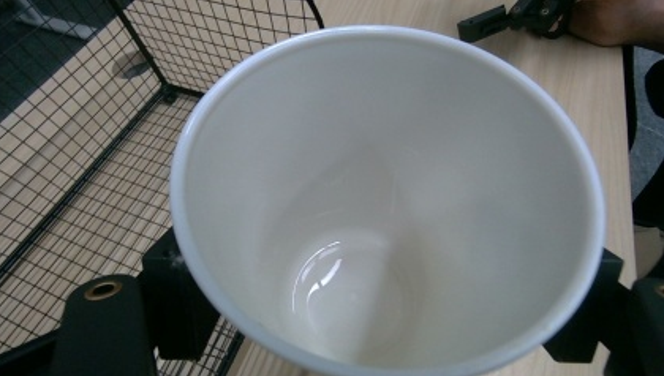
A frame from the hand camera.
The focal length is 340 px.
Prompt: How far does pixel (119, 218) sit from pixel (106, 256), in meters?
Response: approx 0.035 meters

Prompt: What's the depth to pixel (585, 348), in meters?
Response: About 0.071 meters from the camera.

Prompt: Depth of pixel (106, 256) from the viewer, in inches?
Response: Roughly 10.9 inches from the viewpoint.

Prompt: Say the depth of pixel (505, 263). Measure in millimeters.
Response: 68 millimeters from the camera.

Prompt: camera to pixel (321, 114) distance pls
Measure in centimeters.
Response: 8.1 centimeters.

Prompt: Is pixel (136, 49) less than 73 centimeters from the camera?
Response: Yes

